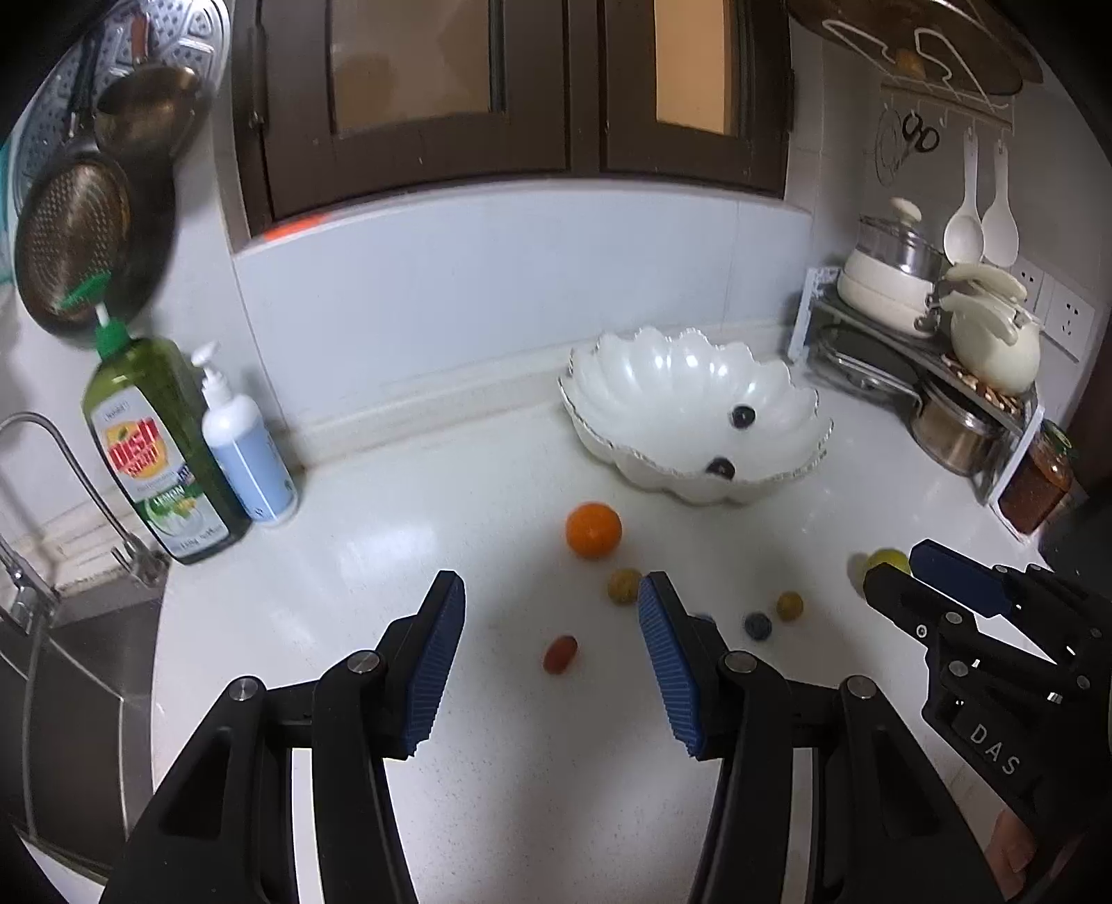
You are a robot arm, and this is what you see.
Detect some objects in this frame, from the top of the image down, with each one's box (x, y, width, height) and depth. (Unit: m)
- white scalloped bowl: [559, 328, 274, 176]; 0.471 m
- white pump bottle: [191, 343, 106, 183]; 0.286 m
- blueberry: [730, 405, 25, 25]; 0.442 m
- blueberry: [705, 457, 30, 23]; 0.376 m
- orange fruit: [566, 502, 56, 57]; 0.321 m
- yellow-green fruit: [607, 568, 35, 37]; 0.297 m
- yellow-green fruit: [776, 591, 28, 31]; 0.276 m
- blueberry: [743, 612, 29, 30]; 0.270 m
- small brown round fruit: [542, 635, 36, 40]; 0.266 m

